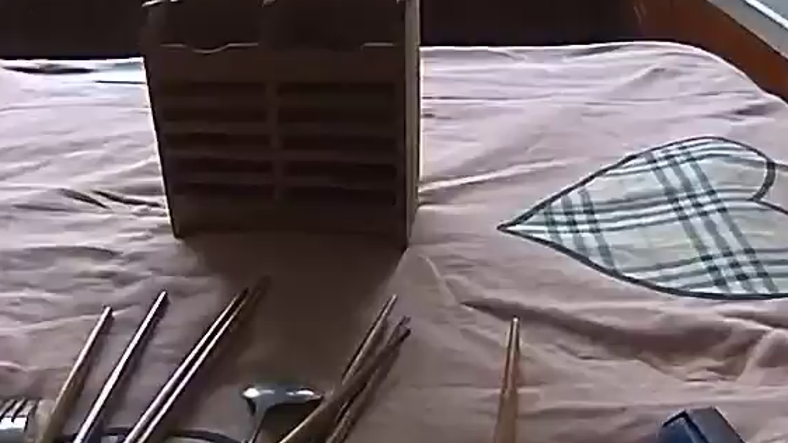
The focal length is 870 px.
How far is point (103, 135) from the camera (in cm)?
67.3
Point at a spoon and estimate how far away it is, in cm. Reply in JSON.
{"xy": [278, 404], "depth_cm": 35.0}
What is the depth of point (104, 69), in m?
0.849
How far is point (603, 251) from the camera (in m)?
0.451
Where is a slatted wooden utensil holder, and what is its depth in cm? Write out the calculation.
Pixel: (286, 51)
Opposite edges: (146, 71), (418, 75)
Size in the image = √((418 − 146)² + (75 − 71)²) = 272 px
Physical size ≈ 15.0 cm
Depth = focal length × physical size / size in the image = 870 × 15.0 / 272 = 48.0 cm
